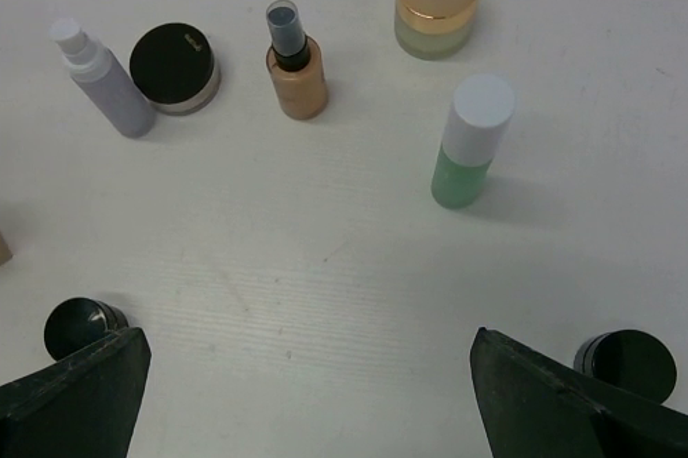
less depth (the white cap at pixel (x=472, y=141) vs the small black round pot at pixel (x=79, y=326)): white cap
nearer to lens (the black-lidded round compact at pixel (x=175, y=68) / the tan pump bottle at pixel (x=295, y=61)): tan pump bottle
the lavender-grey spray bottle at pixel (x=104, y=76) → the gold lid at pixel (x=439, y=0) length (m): 0.222
